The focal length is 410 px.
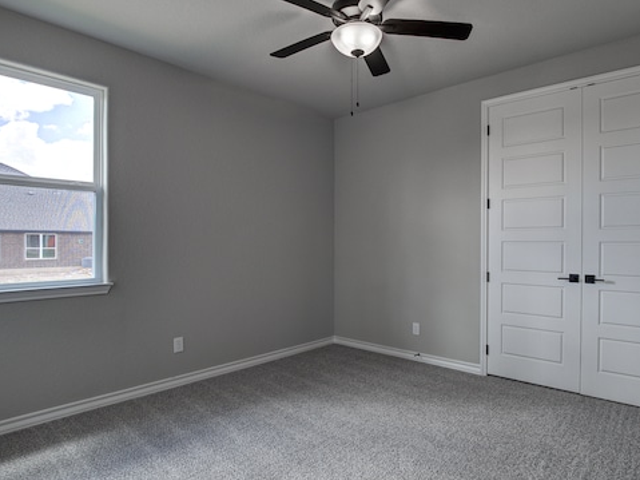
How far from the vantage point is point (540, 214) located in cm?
338

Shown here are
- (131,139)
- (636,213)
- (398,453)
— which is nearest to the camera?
(398,453)

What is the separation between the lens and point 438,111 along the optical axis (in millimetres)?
4093

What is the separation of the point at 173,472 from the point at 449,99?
382 cm

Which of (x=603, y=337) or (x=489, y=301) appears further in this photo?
(x=489, y=301)

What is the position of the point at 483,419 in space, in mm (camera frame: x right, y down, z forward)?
(1169, 1280, 2801)

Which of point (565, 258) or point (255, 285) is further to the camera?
point (255, 285)

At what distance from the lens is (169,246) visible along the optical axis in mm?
3712

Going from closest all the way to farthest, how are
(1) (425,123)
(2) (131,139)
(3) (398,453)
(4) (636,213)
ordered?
(3) (398,453), (4) (636,213), (2) (131,139), (1) (425,123)

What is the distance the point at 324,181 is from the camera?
16.5 ft

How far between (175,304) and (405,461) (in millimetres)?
2387

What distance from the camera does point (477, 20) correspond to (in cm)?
276

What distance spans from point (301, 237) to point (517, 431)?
298 cm

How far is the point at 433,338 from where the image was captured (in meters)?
4.15

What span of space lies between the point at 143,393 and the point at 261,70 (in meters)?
2.97

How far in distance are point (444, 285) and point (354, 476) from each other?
2.33m

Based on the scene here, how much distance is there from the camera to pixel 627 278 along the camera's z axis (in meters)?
2.90

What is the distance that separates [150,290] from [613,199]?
151 inches

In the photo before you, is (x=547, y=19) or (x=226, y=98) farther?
(x=226, y=98)

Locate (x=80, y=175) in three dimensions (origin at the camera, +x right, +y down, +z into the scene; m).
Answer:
(-1.79, -0.49, 3.29)

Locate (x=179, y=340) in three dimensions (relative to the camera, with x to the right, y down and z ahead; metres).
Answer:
(-1.23, 0.89, 3.77)

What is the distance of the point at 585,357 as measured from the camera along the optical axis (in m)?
3.11

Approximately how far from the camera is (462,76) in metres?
3.74
